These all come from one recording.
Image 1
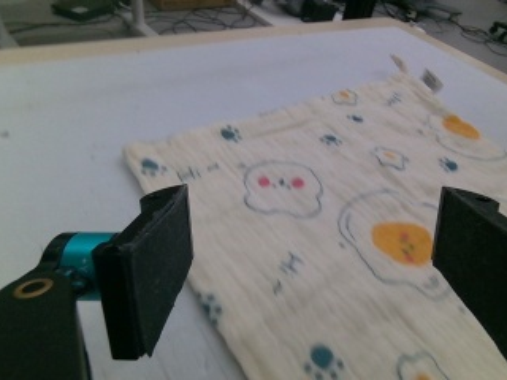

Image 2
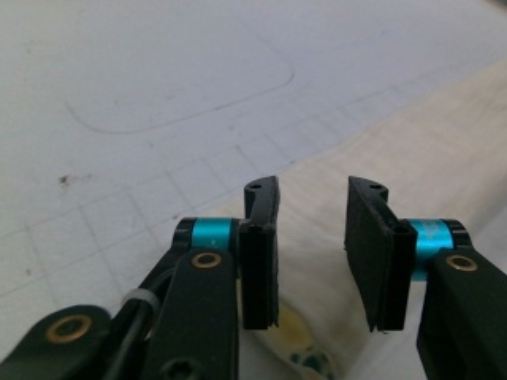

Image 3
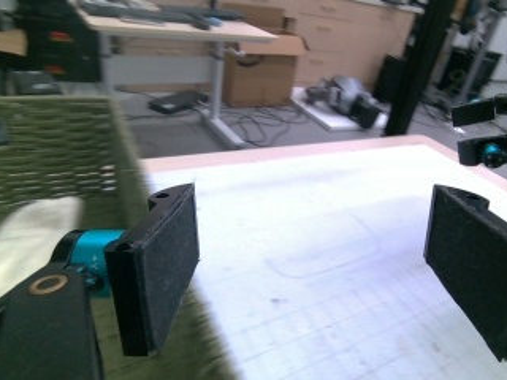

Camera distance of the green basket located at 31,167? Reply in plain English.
35.5 cm, roughly.
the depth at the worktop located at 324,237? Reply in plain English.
It's about 39.9 cm away.
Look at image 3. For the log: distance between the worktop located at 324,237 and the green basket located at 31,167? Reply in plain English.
The distance is about 31.6 cm.
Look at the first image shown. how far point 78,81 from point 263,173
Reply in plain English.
About 17.3 cm, straight-line.
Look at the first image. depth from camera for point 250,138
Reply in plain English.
Somewhere near 26.0 cm.
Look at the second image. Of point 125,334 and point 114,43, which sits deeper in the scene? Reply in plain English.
The more distant is point 114,43.
